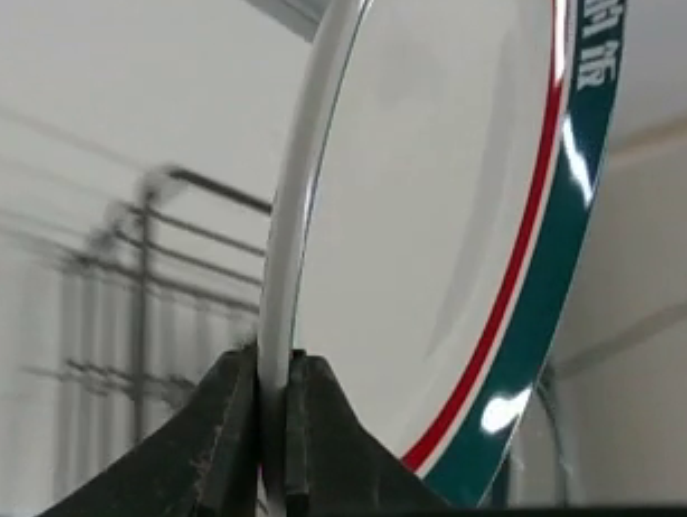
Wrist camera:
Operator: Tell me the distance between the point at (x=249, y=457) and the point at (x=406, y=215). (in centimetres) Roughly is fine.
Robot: Close to 11 cm.
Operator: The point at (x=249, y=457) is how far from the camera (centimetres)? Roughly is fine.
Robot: About 11 cm from the camera.
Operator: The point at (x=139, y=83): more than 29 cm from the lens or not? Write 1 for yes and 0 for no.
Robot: 1
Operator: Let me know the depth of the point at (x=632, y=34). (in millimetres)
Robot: The camera is 969 mm from the point at (x=632, y=34).
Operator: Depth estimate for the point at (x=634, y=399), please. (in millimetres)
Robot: 1108 mm.
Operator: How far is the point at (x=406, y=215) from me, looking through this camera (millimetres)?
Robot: I'd estimate 208 mm.
